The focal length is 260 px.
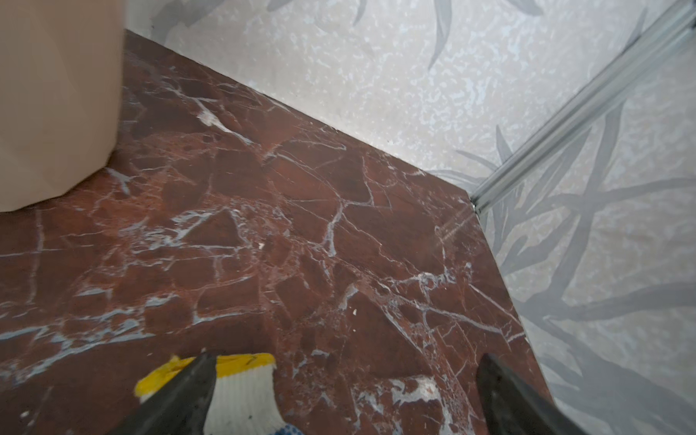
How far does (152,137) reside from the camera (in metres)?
0.251

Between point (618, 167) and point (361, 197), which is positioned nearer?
point (361, 197)

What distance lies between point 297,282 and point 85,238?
15.3 centimetres

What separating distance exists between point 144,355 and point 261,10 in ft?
1.271

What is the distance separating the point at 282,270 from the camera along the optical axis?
0.767ft

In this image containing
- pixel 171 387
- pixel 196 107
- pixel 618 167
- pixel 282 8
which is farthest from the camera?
pixel 618 167

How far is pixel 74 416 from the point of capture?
0.132 metres

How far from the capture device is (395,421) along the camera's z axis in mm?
205

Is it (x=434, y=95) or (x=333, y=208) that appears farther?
(x=434, y=95)

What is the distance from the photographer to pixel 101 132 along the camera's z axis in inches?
7.29

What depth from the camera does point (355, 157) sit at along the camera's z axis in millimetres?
397

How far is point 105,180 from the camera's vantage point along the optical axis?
0.206 metres

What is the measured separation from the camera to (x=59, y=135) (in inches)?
6.04

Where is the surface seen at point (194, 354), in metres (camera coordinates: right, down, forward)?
(-0.101, 0.084, 0.170)

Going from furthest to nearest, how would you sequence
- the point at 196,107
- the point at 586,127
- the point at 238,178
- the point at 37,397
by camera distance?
the point at 586,127
the point at 196,107
the point at 238,178
the point at 37,397

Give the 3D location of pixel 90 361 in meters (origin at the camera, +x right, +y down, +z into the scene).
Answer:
(-0.146, 0.076, 0.146)

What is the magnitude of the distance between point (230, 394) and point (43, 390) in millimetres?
91

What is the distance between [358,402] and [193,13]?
1.538 ft

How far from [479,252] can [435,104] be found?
235 mm

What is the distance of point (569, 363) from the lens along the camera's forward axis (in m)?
0.358

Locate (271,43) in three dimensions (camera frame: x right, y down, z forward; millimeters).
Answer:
(-111, -233, 372)

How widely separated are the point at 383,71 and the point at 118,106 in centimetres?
33.5

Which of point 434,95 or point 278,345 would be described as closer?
point 278,345
